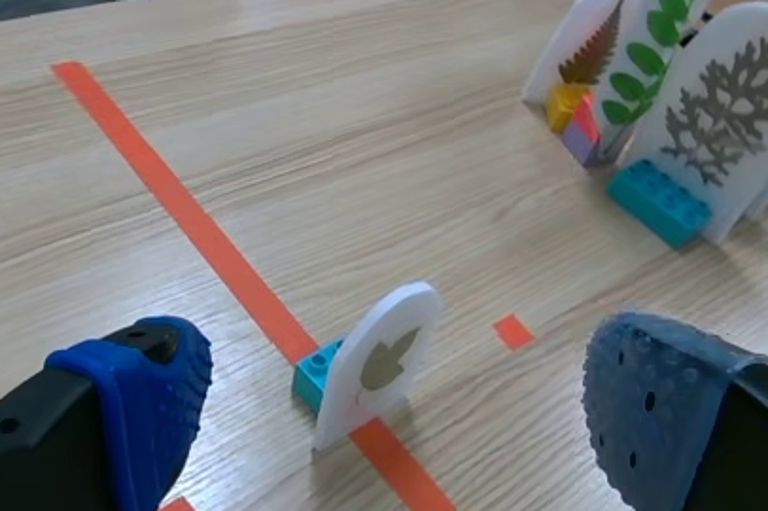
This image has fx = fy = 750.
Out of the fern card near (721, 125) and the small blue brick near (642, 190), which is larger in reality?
the fern card
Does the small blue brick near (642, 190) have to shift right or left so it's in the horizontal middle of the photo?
left
